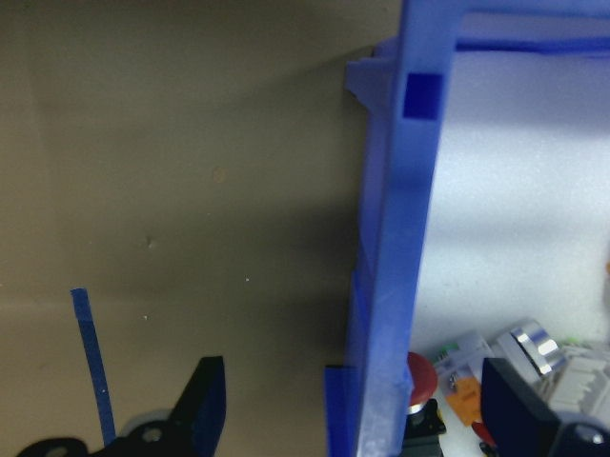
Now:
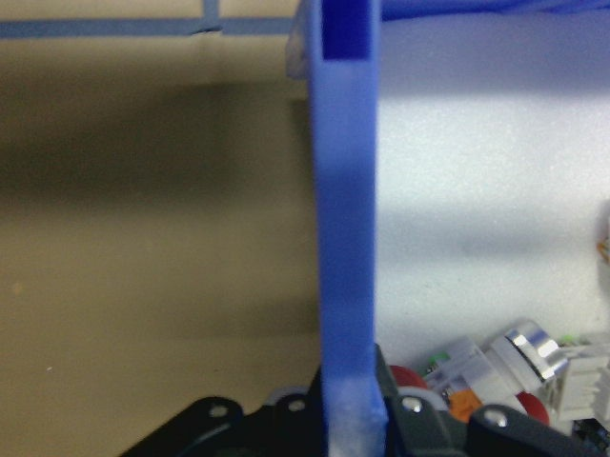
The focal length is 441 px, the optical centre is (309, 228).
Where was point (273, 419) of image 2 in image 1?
on the gripper
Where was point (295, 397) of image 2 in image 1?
on the gripper
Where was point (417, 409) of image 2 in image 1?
on the gripper
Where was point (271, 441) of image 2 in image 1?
on the gripper
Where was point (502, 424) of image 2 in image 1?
on the gripper
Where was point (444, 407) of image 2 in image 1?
on the gripper
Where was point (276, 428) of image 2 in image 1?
on the gripper
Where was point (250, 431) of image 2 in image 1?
on the gripper
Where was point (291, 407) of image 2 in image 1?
on the gripper
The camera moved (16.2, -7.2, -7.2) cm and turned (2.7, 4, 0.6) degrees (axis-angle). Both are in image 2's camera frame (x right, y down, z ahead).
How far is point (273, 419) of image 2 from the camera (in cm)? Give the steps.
Match in image 1: it moves with the camera, so can't triangulate
Depth by eye ≈ 10.8 cm
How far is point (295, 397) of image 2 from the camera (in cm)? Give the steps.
Match in image 1: it moves with the camera, so can't triangulate
Depth by eye ≈ 11.9 cm
